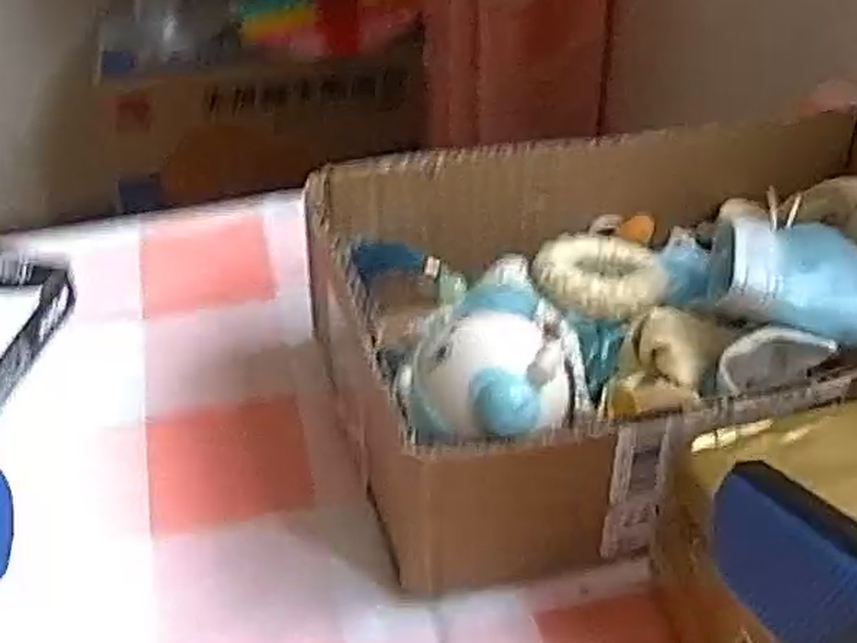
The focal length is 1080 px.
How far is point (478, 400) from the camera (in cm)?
27.2
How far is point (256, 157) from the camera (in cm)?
110.8
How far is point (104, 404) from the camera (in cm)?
38.7
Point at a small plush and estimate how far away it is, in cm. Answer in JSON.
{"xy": [492, 368], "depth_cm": 27.6}
